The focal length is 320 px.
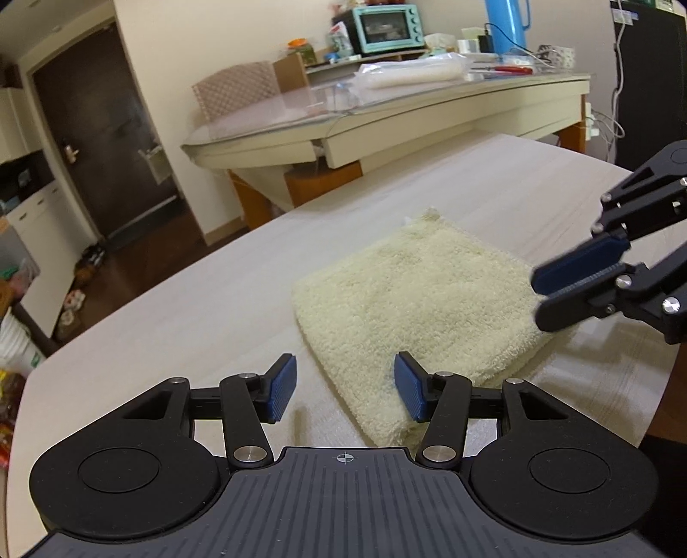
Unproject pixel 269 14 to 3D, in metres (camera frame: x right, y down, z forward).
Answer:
(-0.402, -1.448, 1.249)

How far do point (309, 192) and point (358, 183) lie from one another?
0.214 feet

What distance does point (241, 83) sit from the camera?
53.01 inches

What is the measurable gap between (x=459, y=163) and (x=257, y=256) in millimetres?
272

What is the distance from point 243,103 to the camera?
1.399 meters

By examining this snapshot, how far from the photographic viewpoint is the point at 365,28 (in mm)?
1315

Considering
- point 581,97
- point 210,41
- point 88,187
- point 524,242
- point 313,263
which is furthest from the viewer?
point 88,187

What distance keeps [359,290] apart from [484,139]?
37.4 centimetres

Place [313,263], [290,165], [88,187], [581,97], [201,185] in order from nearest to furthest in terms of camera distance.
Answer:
[313,263]
[290,165]
[581,97]
[201,185]
[88,187]

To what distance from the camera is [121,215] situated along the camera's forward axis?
260.0 cm

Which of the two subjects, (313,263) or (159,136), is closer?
(313,263)

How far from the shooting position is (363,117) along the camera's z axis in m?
0.345

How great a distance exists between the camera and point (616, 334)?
5.57 inches

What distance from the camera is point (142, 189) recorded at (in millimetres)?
2596

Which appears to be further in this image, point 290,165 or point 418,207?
point 290,165

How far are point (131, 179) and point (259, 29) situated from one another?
2.040m

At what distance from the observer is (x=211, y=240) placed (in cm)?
182.6

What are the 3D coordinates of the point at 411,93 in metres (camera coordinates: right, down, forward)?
(0.093, -0.255, 0.375)

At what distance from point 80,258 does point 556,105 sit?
3213mm

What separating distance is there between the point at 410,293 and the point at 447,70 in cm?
43.6

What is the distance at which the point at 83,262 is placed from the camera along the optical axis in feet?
6.755

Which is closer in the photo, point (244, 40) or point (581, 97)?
point (581, 97)

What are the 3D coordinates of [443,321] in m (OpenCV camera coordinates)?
(0.055, 0.021, 0.169)
